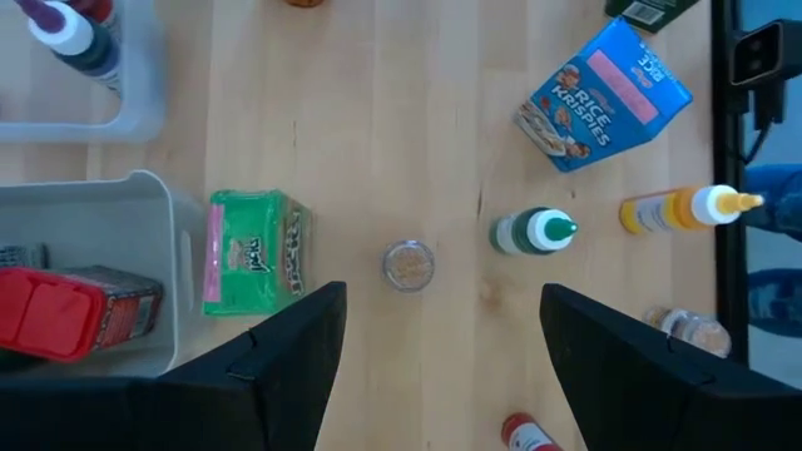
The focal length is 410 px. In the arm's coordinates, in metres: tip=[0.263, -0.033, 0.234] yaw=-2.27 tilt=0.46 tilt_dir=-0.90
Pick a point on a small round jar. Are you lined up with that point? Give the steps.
Small round jar: at (407, 264)
Spot straight below the gripper: (393, 281)
Offset right in the picture ≈ 0.010 m
Offset up in the picture ≈ 0.012 m
Picture right, in the arm's axes = (cos(yaw), sin(yaw)) = (cos(-2.27), sin(-2.27)) = (-0.644, -0.765)
Picture up, in the arm's axes = (-sin(yaw), cos(yaw)) = (0.765, -0.644)
Move = offset right × picture right + offset up × picture up = 0.010 × (-0.644, -0.765) + 0.012 × (0.765, -0.644) = (0.003, -0.015) m
New position = tip + move = (0.263, -0.033) + (0.003, -0.015) = (0.266, -0.048) m
Length of the move = √(0.003² + (-0.015)²) = 0.015 m
Lined up (within 0.02 m)? 0.015 < 0.02, so yes
